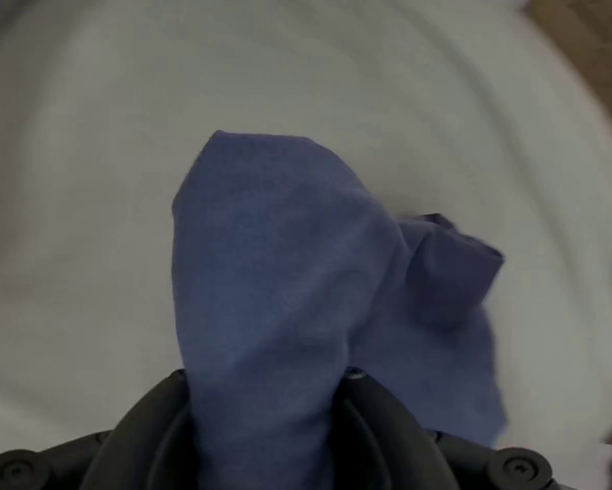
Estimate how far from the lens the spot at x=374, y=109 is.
Relative to the camera, the spot at x=374, y=109 sits at a depth of 0.235 metres.
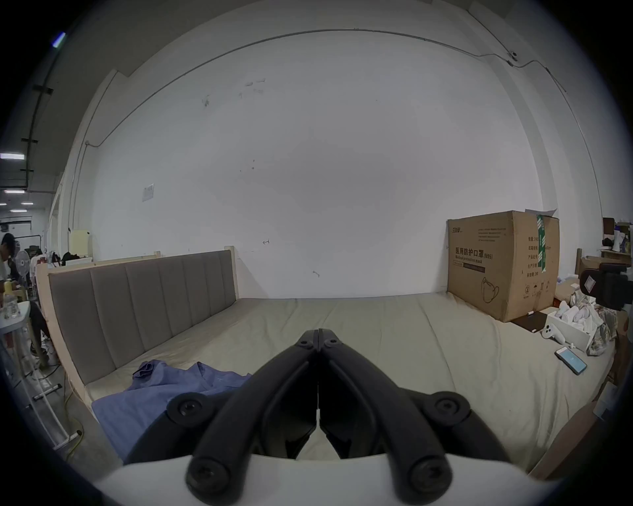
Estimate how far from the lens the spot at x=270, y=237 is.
Relative to the camera, the spot at x=270, y=237 sits at a depth of 1.248 metres.
